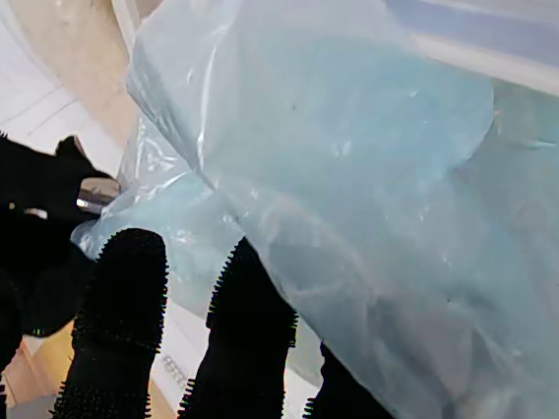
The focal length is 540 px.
Depth to the surface at (80, 117), please.
A. 49.9 inches
B. 87.9 inches
C. 16.1 inches
D. 28.3 inches
D
Compare the depth of the surface at (20, 97) and the surface at (377, 56). Which is farther?
A. the surface at (20, 97)
B. the surface at (377, 56)
A
Range to the surface at (62, 222)?
A. 7.4 inches
B. 3.8 inches
A
Give me the range from the camera to the surface at (19, 35).
A. 32.9 inches
B. 7.3 inches
C. 15.5 inches
A
Compute the depth of the surface at (38, 23) in camera coordinates.
A. 18.7 inches
B. 27.6 inches
B
Estimate the distance between the camera and the surface at (23, 178).
A. 7.1 inches
B. 11.9 inches
A
If I drew a straight line from the surface at (377, 56) to the surface at (23, 178), how long would it be?
A. 16.3 inches
B. 9.2 inches
C. 29.0 inches
D. 5.2 inches
D
